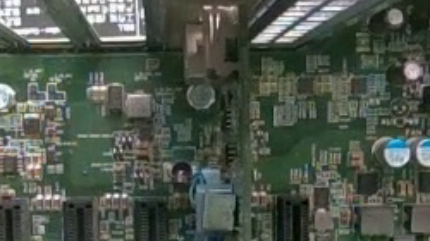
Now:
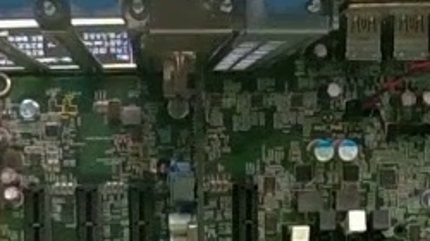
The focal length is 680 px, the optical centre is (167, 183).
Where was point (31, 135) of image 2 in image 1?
[5, 131]
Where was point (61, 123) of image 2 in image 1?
[44, 115]
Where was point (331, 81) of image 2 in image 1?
[405, 60]
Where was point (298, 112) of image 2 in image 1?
[360, 101]
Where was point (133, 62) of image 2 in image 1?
[140, 34]
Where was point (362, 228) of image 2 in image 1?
out of view
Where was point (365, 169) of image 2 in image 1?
out of view
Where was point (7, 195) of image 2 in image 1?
out of view
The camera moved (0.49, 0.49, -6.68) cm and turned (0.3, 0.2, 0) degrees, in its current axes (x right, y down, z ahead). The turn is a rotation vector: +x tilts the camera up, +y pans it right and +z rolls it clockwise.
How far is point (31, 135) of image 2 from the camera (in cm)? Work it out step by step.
Match in image 1: (5, 131)
Lens distortion: small
With the camera's turn undone = (5, 131) rotated by (-0.3, -0.2, 0) degrees = (3, 135)
Disparity in x = 3 - 31 = -28 px
Pixels from centre = 3 - 167 = -164 px
Depth = (focal length * move right - pixels from centre * move ahead) / disparity = (680 * 0.49 - (-164) * (-6.68)) / (-28) = (333.2 - 1095.52) / (-28) = -762.32 / (-28) = 27.2 cm
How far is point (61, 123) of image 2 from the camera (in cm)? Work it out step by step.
Match in image 1: (44, 115)
Lens distortion: small
With the camera's turn undone = (44, 115) rotated by (-0.3, -0.2, 0) degrees = (42, 119)
Disparity in x = 42 - 61 = -19 px
Pixels from centre = 42 - 167 = -125 px
Depth = (focal length * move right - pixels from centre * move ahead) / disparity = (680 * 0.49 - (-125) * (-6.68)) / (-19) = (333.2 - 835) / (-19) = -501.8 / (-19) = 26.4 cm
